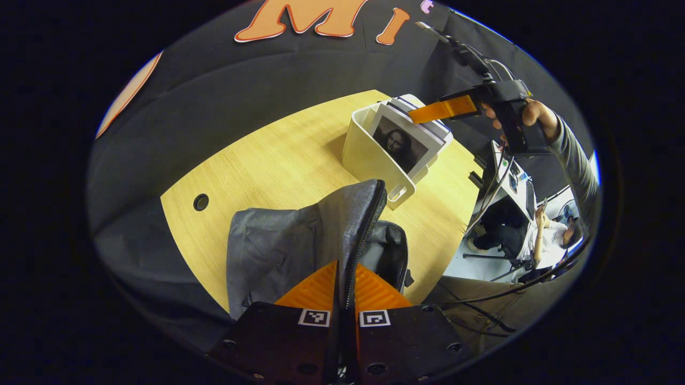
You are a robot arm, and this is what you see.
1. Say whether the table @ (256, 166) sits closer to the lens than pixel (450, 159) does. Reply YES or NO.
YES
2. Say whether pixel (364, 147) sits closer to the lens than pixel (249, 143) does. Reply YES or NO.
YES
3. Say whether pixel (378, 121) sits closer to the lens than pixel (286, 97) does. Reply YES or NO.
YES
